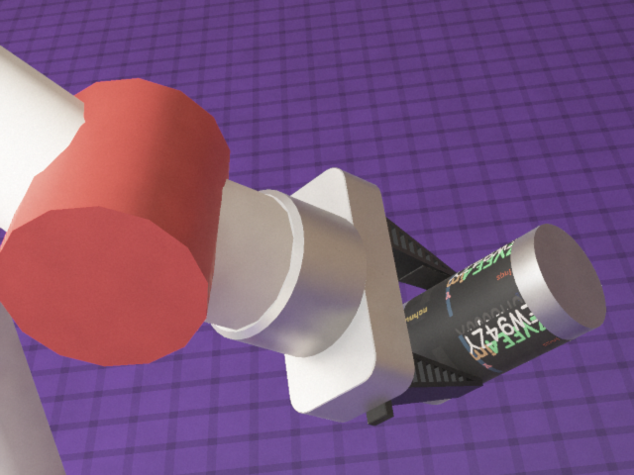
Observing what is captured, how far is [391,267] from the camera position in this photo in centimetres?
54.9

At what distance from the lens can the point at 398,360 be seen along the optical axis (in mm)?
517

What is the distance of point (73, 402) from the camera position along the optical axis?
1.12 metres

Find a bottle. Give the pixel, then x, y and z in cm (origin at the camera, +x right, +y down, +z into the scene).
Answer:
(508, 306), at (9.8, 3.5, 56.5)

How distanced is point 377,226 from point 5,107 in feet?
0.64

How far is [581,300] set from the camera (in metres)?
0.57

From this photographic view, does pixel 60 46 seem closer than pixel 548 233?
No

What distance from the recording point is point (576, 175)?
131.4 centimetres

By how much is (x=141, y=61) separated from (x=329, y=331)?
1214 mm

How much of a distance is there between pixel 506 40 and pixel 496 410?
0.71m

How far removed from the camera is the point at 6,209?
457 millimetres

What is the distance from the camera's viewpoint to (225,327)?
505 millimetres

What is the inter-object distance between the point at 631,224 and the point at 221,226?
2.813 feet

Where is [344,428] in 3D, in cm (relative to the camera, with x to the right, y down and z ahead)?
(2.6, 18.2, 104.8)

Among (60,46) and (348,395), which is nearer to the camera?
(348,395)

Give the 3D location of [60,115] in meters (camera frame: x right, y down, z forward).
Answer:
(-0.106, -0.051, 0.459)

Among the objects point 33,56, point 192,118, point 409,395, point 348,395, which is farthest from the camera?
point 33,56

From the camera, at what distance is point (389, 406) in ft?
1.75
